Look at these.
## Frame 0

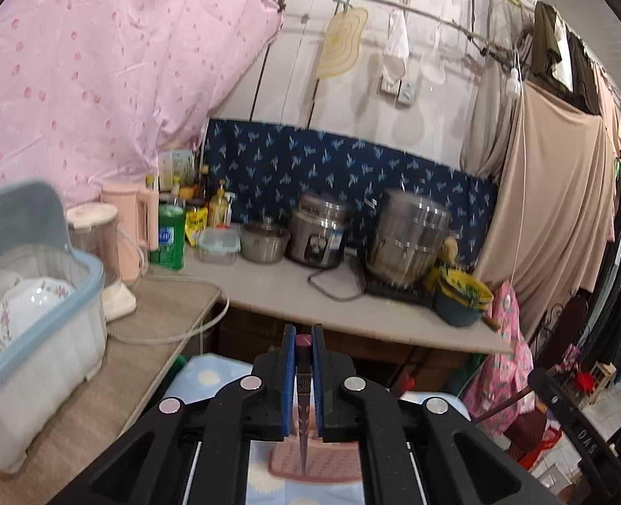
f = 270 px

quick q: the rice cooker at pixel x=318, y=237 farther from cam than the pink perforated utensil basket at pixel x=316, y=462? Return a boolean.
true

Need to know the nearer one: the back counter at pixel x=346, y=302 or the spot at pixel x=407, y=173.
back counter at pixel x=346, y=302

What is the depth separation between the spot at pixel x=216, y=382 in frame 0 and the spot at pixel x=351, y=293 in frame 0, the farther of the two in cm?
42.7

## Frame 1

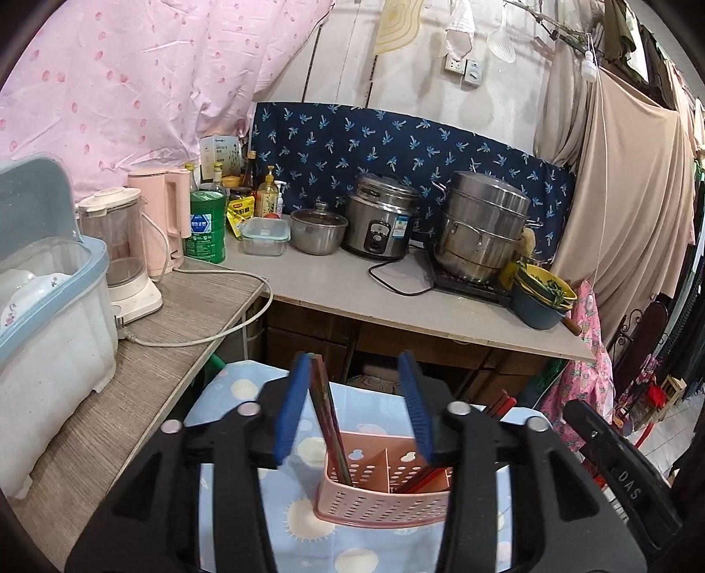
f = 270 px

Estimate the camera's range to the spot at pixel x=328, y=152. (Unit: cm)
100.9

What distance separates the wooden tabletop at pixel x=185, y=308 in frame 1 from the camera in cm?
45.3

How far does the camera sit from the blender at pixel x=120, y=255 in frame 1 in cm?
38.5

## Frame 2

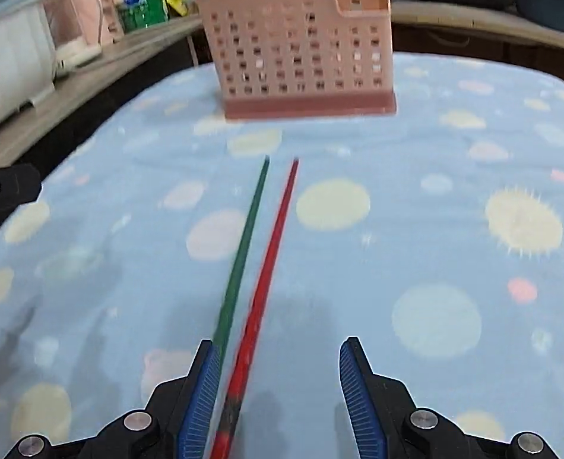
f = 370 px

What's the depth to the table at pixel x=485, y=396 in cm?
14.0

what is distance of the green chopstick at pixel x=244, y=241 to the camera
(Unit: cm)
24.1

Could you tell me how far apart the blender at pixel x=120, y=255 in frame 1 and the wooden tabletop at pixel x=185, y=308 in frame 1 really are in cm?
18.1

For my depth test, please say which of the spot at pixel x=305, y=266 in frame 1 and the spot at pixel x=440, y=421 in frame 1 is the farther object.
spot at pixel x=305, y=266 in frame 1

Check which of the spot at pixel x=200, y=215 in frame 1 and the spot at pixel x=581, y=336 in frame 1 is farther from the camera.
spot at pixel x=581, y=336 in frame 1

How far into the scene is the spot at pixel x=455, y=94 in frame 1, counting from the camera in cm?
90.6

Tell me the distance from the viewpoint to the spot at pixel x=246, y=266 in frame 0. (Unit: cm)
90.7

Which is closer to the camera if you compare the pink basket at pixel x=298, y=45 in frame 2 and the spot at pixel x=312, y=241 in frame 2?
spot at pixel x=312, y=241 in frame 2

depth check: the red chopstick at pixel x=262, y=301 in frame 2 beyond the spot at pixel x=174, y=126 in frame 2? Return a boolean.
false

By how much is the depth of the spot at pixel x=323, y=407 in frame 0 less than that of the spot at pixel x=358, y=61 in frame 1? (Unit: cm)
81.3

